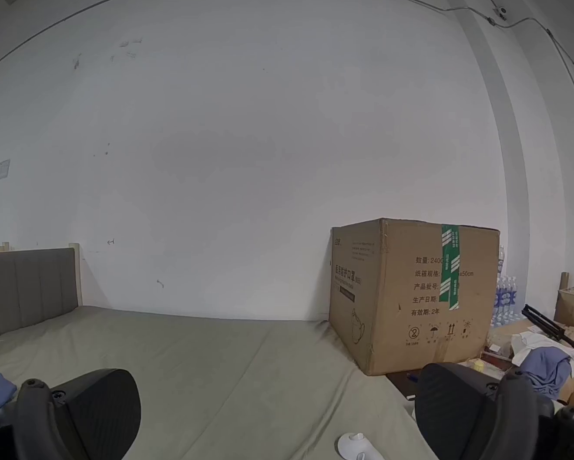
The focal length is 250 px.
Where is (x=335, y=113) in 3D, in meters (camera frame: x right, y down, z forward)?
(0.287, -0.681, 1.338)

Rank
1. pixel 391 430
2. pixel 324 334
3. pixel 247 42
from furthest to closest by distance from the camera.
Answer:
pixel 247 42 > pixel 324 334 > pixel 391 430

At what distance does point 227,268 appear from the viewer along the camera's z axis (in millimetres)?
1251

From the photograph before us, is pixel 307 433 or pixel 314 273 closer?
pixel 307 433

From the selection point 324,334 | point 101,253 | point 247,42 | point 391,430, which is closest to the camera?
point 391,430

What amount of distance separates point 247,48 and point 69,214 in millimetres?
1554

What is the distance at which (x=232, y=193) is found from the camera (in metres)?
1.272

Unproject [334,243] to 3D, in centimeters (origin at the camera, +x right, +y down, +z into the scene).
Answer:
(24.2, 6.8, 124.6)

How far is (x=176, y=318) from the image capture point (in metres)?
1.127

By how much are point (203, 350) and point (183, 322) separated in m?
0.357

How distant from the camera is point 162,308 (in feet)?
3.964

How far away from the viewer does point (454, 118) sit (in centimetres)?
142.3

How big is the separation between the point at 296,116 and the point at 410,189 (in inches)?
30.65

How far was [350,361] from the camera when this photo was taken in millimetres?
772

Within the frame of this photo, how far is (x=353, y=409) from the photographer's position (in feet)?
1.615

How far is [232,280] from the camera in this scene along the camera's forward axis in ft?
4.101

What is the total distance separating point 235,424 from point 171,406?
0.550 feet

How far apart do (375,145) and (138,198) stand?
4.550 ft

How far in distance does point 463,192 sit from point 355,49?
1198mm

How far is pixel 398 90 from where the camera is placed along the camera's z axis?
1387mm

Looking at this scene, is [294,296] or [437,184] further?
[437,184]

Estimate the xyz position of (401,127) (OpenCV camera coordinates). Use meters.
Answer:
(0.710, -0.644, 1.371)

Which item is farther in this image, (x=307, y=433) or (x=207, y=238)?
(x=207, y=238)
